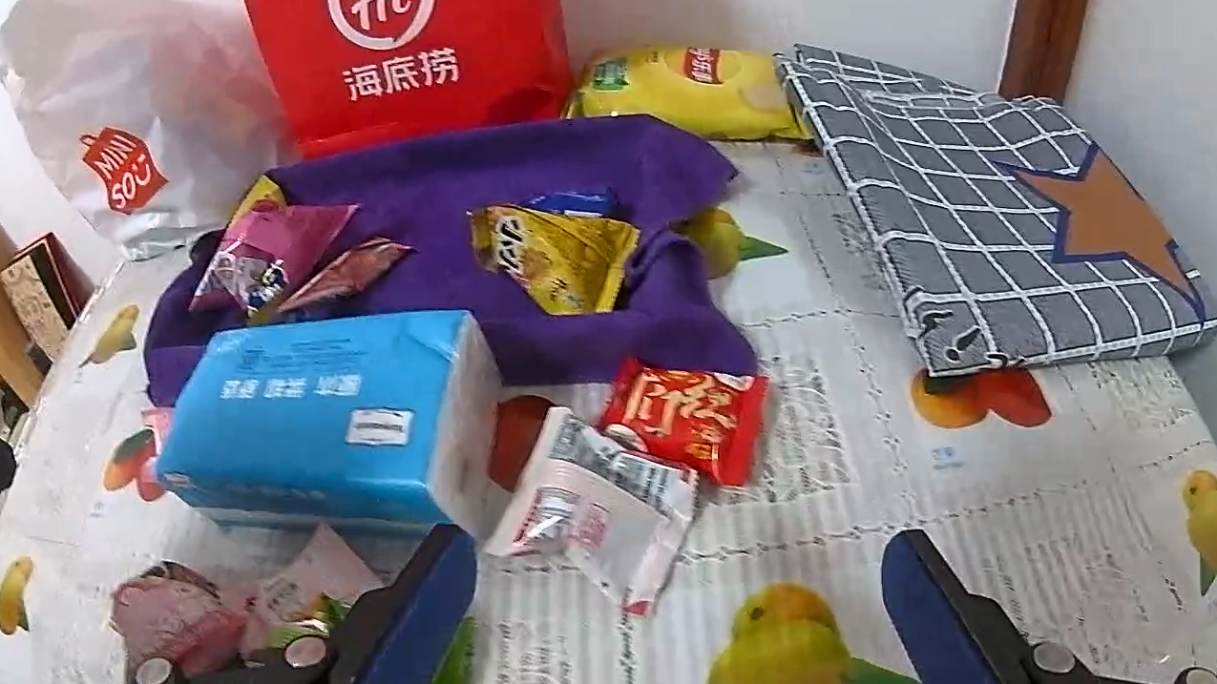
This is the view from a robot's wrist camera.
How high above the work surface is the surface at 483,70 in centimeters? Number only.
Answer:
8.0
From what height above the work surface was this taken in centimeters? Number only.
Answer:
21.6
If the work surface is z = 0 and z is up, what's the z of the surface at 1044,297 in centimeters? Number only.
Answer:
2.6
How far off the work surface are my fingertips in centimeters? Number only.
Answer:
9.3
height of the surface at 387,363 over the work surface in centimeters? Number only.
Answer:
5.8
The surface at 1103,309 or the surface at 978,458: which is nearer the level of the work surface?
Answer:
surface at 978,458
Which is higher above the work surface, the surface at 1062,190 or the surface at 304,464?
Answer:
surface at 304,464
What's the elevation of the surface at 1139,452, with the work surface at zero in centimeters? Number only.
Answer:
0.0
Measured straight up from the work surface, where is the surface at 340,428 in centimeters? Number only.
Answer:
5.7
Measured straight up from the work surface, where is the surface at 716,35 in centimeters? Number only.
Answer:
4.9
